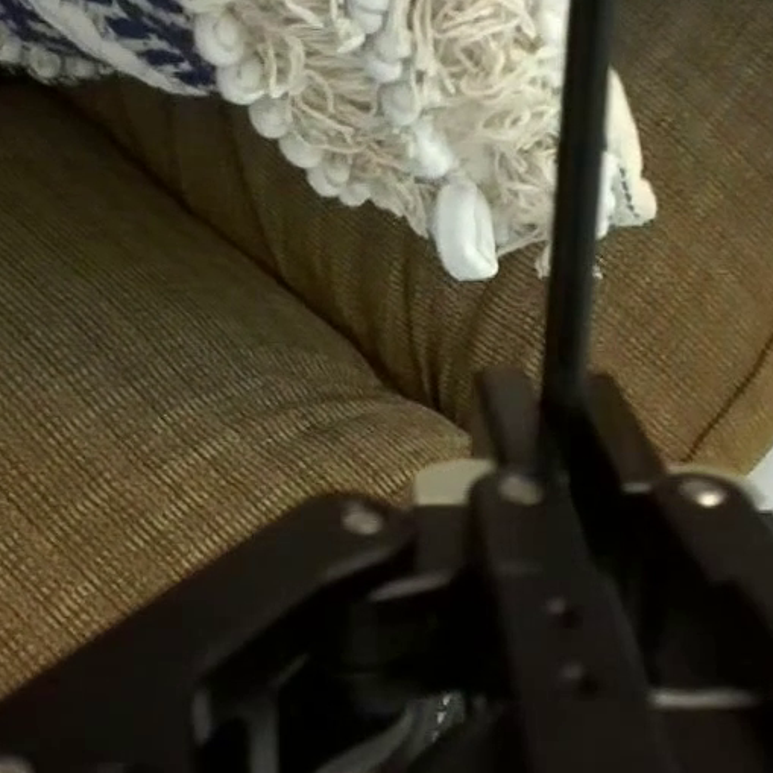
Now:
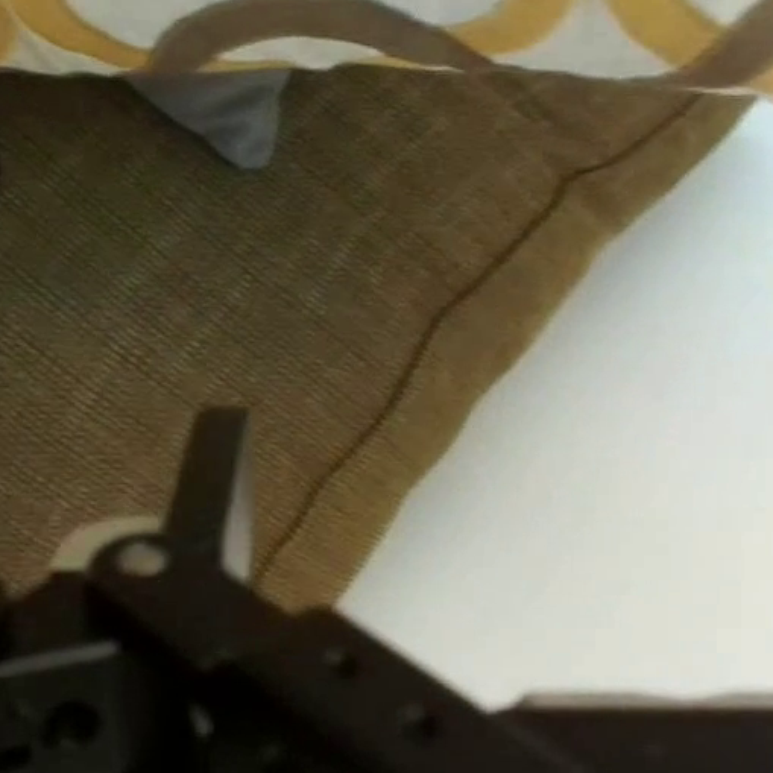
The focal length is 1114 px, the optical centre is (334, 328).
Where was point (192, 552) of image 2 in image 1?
on the gripper
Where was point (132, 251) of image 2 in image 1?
[659, 25]
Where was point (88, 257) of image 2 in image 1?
[621, 28]
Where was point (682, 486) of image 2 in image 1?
out of view
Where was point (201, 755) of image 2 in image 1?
on the gripper
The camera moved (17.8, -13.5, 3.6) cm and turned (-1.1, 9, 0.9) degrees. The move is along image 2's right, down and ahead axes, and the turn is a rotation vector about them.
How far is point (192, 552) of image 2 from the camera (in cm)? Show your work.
Same point in image 1: it moves with the camera, so can't triangulate
Depth by eye ≈ 11.7 cm
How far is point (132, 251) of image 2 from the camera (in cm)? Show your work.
Same point in image 1: (659, 25)
Lens distortion: small
Corrected for the turn = (659, 25) rotated by (1.1, -9, -0.9) degrees = (472, 8)
Shift in x = 472 - 132 = 340 px
Pixels from centre = 472 - 334 = 138 px
Depth = (focal length × move right - pixels from centre × move ahead) / shift = (1114 × 17.8 - 138 × 3.6) / 340 = (19829.2 - 496.8) / 340 = 19332.4 / 340 = 56.9 cm
